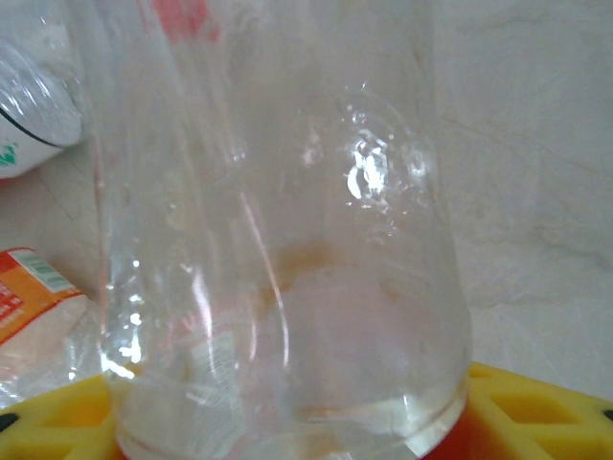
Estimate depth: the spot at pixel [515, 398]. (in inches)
2.7 in

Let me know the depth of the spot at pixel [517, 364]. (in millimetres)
186 mm

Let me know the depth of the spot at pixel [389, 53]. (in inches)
7.9 in

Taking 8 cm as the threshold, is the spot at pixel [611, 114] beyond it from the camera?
yes

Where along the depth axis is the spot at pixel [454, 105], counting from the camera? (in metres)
0.194 m

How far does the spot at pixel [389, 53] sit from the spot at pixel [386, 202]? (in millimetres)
80 mm

